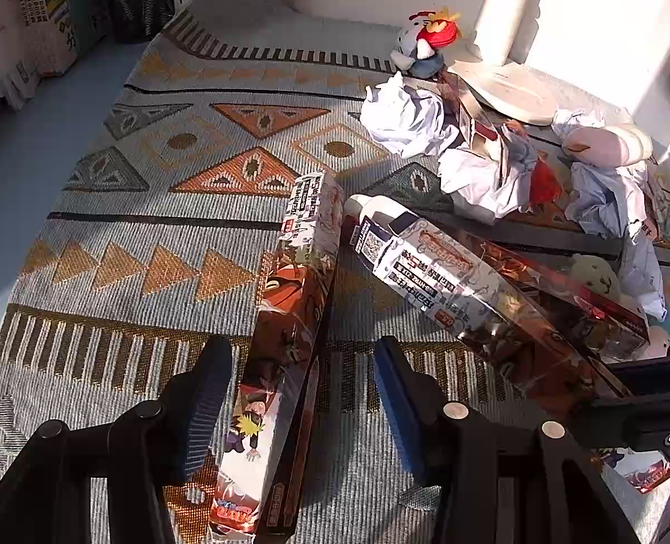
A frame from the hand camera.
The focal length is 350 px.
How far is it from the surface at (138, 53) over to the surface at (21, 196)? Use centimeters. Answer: about 20.6cm
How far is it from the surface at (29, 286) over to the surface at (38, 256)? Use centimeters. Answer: about 1.9cm
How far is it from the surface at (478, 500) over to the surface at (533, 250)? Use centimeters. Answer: about 18.1cm
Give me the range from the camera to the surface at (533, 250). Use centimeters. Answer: about 19.4cm
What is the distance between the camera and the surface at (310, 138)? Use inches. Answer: about 8.3in
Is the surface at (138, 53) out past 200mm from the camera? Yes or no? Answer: yes
